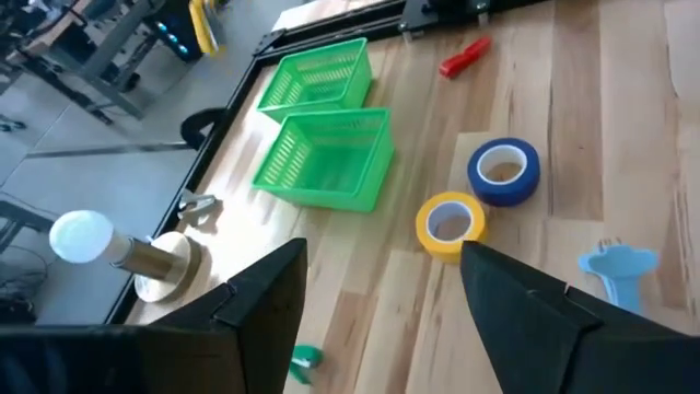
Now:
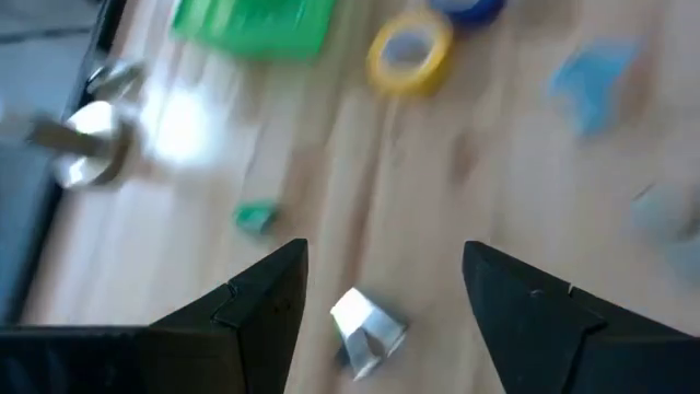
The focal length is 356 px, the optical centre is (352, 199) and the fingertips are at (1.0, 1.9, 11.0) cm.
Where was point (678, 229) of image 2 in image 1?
out of view
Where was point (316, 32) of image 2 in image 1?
[371, 200]
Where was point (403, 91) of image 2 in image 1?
[444, 257]
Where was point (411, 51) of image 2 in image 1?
[452, 224]
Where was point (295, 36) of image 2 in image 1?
[352, 201]
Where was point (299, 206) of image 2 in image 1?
[342, 352]
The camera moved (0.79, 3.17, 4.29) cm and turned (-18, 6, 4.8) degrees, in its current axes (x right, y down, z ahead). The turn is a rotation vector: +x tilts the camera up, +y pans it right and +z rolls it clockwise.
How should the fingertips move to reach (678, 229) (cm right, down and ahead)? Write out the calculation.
Same point in image 1: out of view, so can't triangulate
Estimated depth ≈ 19.8 cm
Right of the camera ≈ 18.4 cm
Down from the camera ≈ 1.7 cm
From the fingertips = (right, down, depth) − fingertips = (18.4, 1.7, 19.8) − (1.0, 1.9, 11.0) = (17.4, -0.2, 8.8) cm
Would closing now pinch that exact spot? no
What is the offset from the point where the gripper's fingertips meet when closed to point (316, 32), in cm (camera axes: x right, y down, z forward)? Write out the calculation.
Same point in image 1: (371, 200)
Lens distortion: small
With the camera's turn undone = (371, 200) rotated by (18, -6, -4.8) degrees = (329, 84)
Shift in y = 84 − 32 = 52 px
Pixels from centre = 84 − 199 = -115 px
Depth = (focal length × move down − pixels from centre × move ahead) / shift = (356 × 3.17 − (-115) × 4.29) / 52 = (1128.52 − (-493.35)) / 52 = 1621.87 / 52 = 31.2 cm
Right of the camera ≈ -3.2 cm
Down from the camera ≈ -14.8 cm
From the fingertips = (right, down, depth) − fingertips = (-3.2, -14.8, 31.2) − (1.0, 1.9, 11.0) = (-4.2, -16.7, 20.2) cm
Would closing now pinch that exact spot? no
